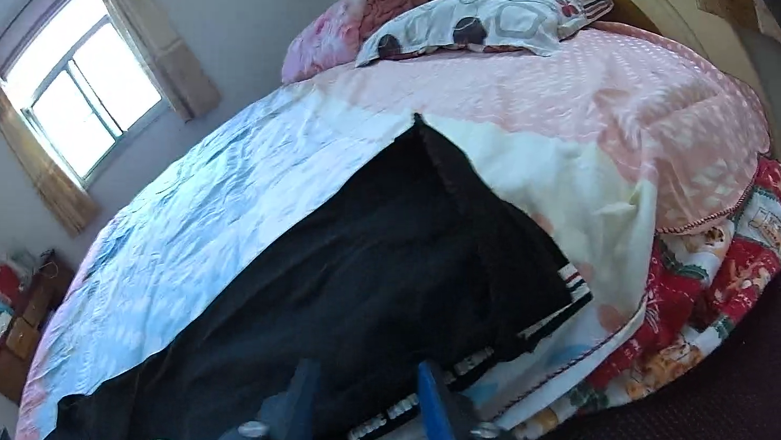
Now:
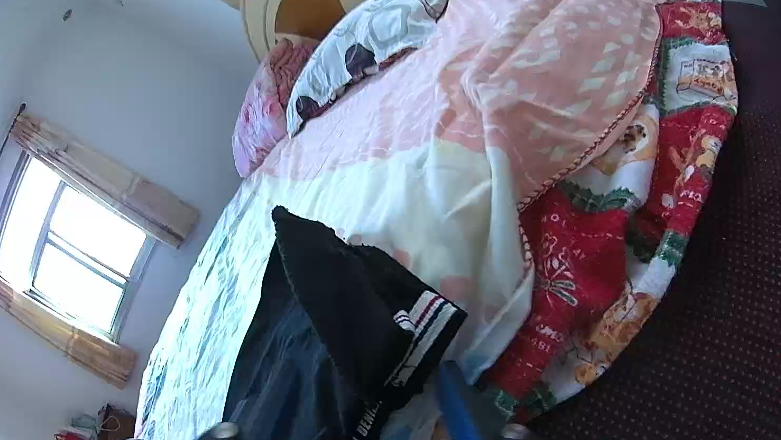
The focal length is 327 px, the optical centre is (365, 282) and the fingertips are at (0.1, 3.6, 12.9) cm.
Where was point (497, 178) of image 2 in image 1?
[649, 208]
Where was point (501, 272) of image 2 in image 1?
[634, 282]
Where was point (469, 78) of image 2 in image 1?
[633, 118]
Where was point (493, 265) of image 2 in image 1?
[626, 273]
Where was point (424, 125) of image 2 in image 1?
[563, 125]
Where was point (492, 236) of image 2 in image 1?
[631, 250]
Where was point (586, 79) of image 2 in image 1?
[699, 174]
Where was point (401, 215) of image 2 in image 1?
[548, 188]
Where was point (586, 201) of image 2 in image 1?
[669, 261]
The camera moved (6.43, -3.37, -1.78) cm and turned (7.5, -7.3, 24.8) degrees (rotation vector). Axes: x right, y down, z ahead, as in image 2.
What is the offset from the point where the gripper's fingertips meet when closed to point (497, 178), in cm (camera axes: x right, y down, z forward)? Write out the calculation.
Match in image 1: (649, 208)
Lens distortion: too large to triangulate
Depth by eye ≈ 11.3 cm
Right of the camera ≈ 5.0 cm
Down from the camera ≈ -4.0 cm
Offset = (right, down, depth) - fingertips = (5.0, -4.0, 11.3) - (0.1, 3.6, 12.9) = (4.9, -7.6, -1.6) cm
Between the fingers? no
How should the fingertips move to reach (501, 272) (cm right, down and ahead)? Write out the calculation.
Match in image 1: (634, 282)
Lens distortion: too large to triangulate
Depth by eye ≈ 11.1 cm
Right of the camera ≈ 4.9 cm
Down from the camera ≈ -0.4 cm
Offset = (right, down, depth) - fingertips = (4.9, -0.4, 11.1) - (0.1, 3.6, 12.9) = (4.8, -4.0, -1.8) cm
Between the fingers? no
